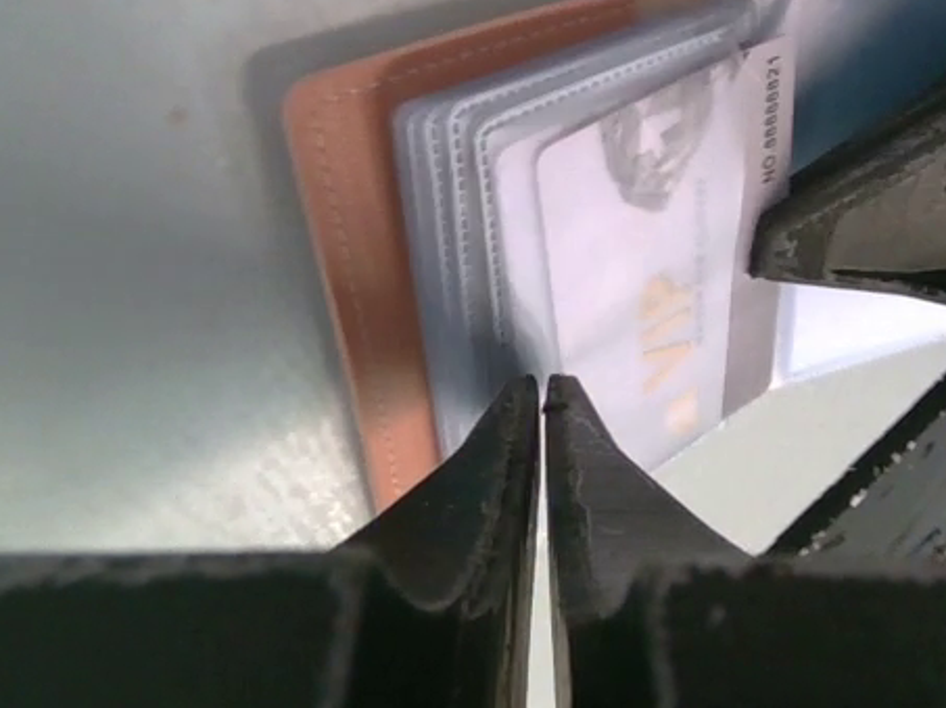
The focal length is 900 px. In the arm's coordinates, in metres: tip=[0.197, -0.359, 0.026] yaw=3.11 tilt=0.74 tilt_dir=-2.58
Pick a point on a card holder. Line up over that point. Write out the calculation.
Card holder: pixel (343, 103)
Spot straight below the gripper: (481, 348)
Gap right in the picture ≈ -0.023 m
Gap up in the picture ≈ 0.050 m
Picture right, in the arm's axes = (cos(yaw), sin(yaw)) = (cos(3.11), sin(3.11)) = (-1.000, 0.032)
Picture up, in the arm's axes = (-sin(yaw), cos(yaw)) = (-0.032, -1.000)
Move = gap right · picture right + gap up · picture up = -0.023 · (-1.000, 0.032) + 0.050 · (-0.032, -1.000) = (0.021, -0.051) m
Target = tip + move = (0.197, -0.359) + (0.021, -0.051) = (0.218, -0.410) m
Length of the move = √(0.021² + (-0.051)²) = 0.055 m
Lined up to begin with (within 0.02 m)? 0.055 ≥ 0.02, so no
